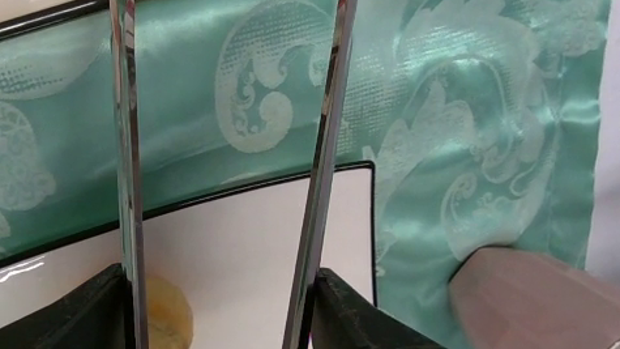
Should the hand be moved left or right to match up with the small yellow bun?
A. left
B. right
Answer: A
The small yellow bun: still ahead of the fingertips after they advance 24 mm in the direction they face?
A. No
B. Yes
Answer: B
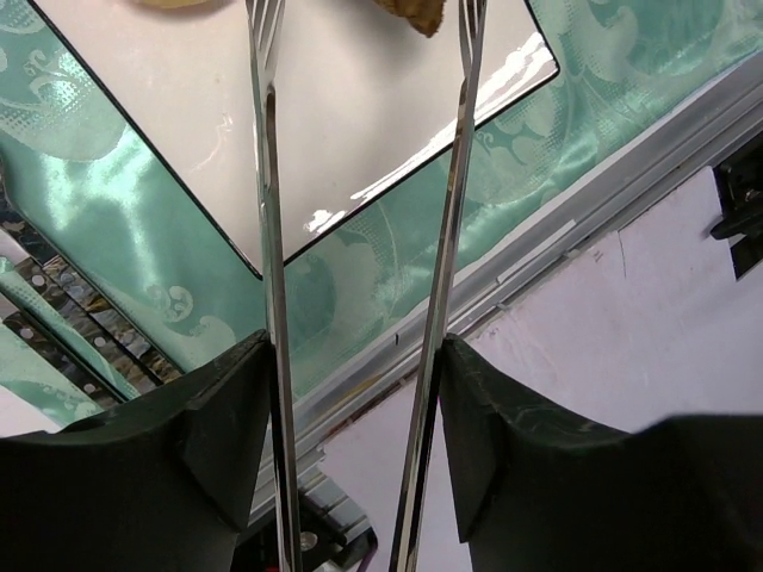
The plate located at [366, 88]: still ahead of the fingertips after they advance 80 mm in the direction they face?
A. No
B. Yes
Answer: B
